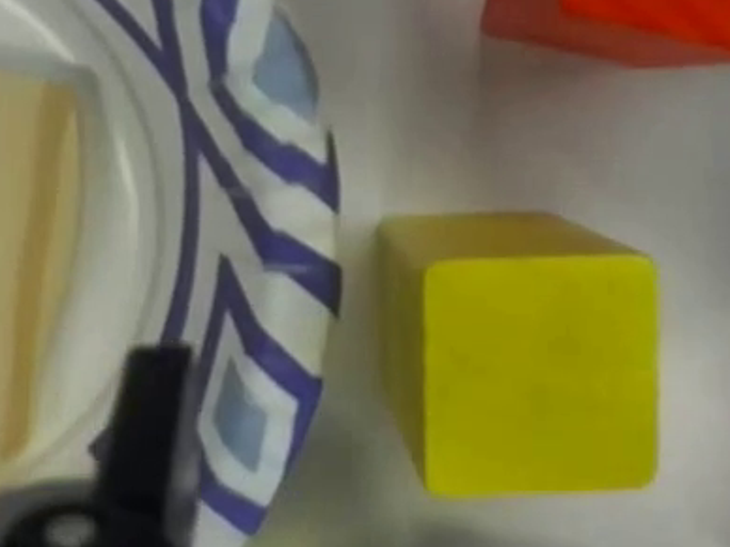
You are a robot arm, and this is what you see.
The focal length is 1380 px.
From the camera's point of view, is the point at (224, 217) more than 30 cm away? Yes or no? no
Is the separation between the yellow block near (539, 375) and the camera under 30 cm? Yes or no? yes
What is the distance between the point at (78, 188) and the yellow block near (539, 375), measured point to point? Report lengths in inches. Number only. 3.1
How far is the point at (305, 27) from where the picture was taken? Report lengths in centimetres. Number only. 22.4
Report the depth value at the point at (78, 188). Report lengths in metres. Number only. 0.212
